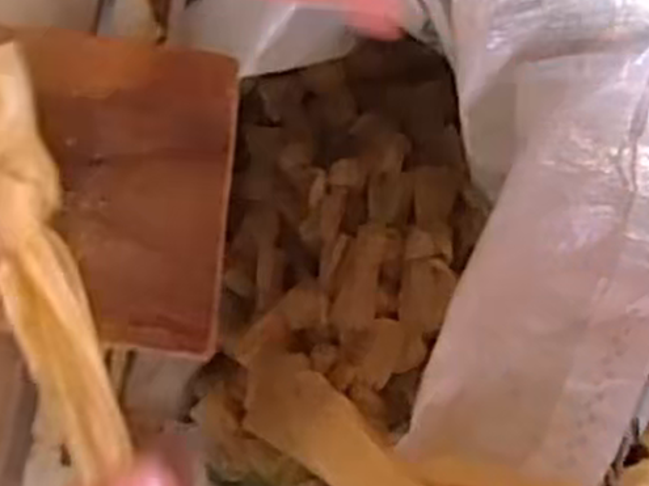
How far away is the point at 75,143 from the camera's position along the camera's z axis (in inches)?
13.15

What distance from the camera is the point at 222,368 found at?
0.480 m

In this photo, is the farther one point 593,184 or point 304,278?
point 304,278

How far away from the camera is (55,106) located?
0.335 meters

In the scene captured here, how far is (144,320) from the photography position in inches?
12.83

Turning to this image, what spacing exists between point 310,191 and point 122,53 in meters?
0.169

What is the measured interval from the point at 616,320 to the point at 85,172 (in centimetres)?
18.8

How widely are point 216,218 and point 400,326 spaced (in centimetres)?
15.0

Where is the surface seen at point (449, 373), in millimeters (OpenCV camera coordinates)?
(43, 44, 352)

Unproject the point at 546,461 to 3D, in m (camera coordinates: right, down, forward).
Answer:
(0.076, 0.074, 0.356)

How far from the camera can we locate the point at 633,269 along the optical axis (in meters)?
0.352

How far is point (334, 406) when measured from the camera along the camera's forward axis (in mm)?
363

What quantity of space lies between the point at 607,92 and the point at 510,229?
6.1 cm

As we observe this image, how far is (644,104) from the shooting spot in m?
0.360

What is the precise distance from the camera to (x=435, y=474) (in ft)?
1.132

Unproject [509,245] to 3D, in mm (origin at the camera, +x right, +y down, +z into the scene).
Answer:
(64, 0, 349)

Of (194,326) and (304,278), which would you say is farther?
(304,278)

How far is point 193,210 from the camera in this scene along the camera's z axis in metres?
0.331

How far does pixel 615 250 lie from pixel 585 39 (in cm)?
7.8

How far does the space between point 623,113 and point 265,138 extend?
210mm
